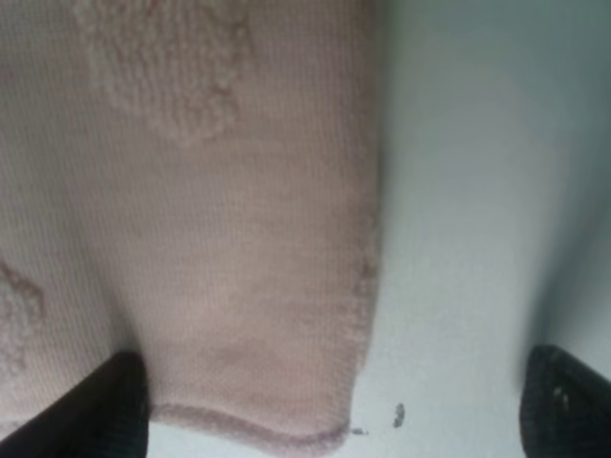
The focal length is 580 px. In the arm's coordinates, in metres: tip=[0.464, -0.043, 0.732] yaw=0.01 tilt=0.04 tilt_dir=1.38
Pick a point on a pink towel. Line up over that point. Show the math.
Pink towel: pixel (189, 157)
Going straight down, the gripper lands at: (326, 373)
Error right in the image ≈ -0.025 m
Error up in the image ≈ 0.048 m
Image right, in the arm's axes = (cos(yaw), sin(yaw)) = (cos(0.01), sin(0.01)) = (1.000, 0.010)
Image up, in the arm's axes = (-sin(yaw), cos(yaw)) = (-0.010, 1.000)
Move = error right × image right + error up × image up = -0.025 × (1.000, 0.010) + 0.048 × (-0.010, 1.000) = (-0.025, 0.048) m
New position = tip + move = (0.464, -0.043) + (-0.025, 0.048) = (0.439, 0.005) m
Distance to move = √((-0.025)² + 0.048²) = 0.054 m
Lined up to begin with (within 0.02 m)? 0.054 ≥ 0.02, so no
